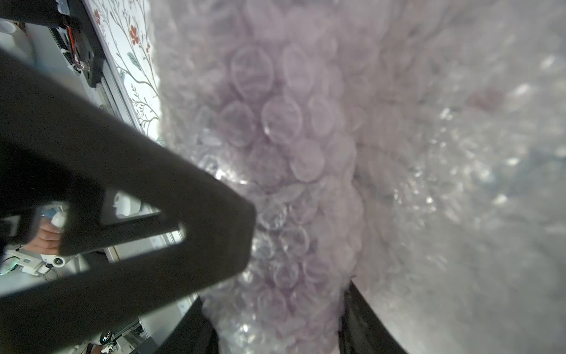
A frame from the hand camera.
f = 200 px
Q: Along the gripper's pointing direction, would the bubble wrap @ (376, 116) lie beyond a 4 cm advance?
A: No.
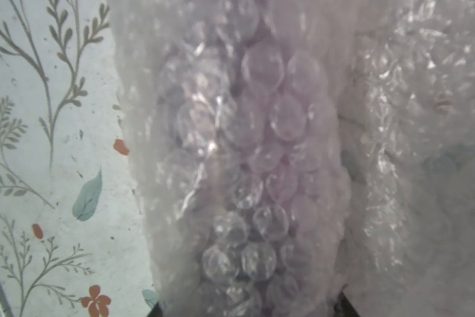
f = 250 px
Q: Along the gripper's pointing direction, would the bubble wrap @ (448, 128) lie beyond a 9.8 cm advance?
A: No.
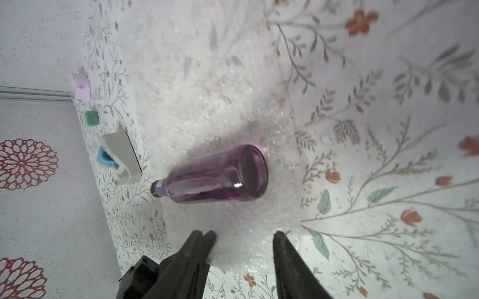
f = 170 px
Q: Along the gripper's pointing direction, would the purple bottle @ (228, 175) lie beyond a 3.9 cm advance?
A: Yes.
